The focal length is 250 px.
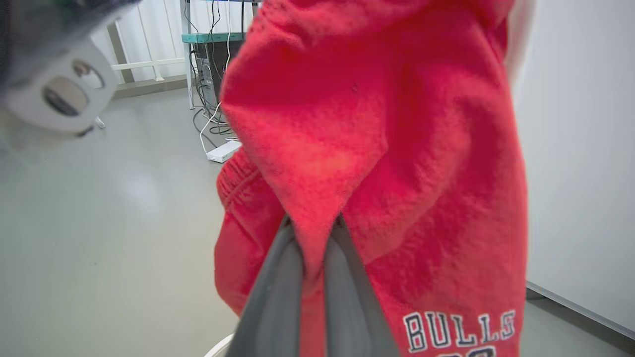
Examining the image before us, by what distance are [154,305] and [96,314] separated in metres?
0.137

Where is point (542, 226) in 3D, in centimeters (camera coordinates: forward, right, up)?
(49.9, 48.8, -10.5)

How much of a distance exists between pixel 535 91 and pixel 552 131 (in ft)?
0.267

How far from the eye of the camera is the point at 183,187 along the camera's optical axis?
1.013 metres

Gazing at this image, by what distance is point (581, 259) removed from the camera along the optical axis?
47.0cm

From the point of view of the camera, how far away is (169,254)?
72.2cm

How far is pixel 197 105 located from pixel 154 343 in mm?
1795

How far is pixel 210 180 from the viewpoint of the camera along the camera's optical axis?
3.473 feet

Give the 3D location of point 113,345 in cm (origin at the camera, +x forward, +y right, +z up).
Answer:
(50.5, -43.8, -36.6)

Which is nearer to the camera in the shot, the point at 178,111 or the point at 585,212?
the point at 585,212

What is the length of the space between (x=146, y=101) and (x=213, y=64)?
3.235ft

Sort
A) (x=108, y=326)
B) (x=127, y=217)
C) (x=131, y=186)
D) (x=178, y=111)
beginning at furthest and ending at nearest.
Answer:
(x=178, y=111), (x=131, y=186), (x=127, y=217), (x=108, y=326)

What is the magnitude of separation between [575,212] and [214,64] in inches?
70.55

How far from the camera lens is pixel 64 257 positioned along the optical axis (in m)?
0.687

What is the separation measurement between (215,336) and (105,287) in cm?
35.8

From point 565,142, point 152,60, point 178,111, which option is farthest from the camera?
point 152,60

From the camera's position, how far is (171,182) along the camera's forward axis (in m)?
1.045

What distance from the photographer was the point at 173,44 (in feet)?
7.452

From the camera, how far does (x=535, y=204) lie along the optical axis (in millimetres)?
494

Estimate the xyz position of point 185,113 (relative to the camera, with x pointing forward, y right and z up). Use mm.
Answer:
(1800, -962, 481)

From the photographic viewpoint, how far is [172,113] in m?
1.801

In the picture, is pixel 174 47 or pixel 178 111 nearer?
pixel 178 111

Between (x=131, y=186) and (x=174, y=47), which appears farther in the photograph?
(x=174, y=47)
